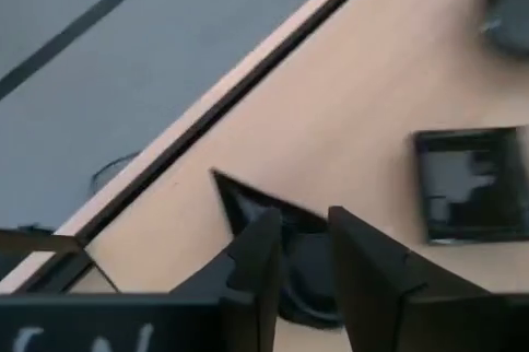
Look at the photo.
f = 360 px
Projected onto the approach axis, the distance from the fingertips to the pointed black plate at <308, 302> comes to 45 millimeters.
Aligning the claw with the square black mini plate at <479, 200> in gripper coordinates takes 100 millimeters right and 28 millimeters down.
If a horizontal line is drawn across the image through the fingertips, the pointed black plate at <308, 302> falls below it.
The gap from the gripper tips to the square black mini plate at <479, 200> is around 128 millimeters.
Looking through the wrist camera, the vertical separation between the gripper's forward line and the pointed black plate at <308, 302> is 69 millimeters down.
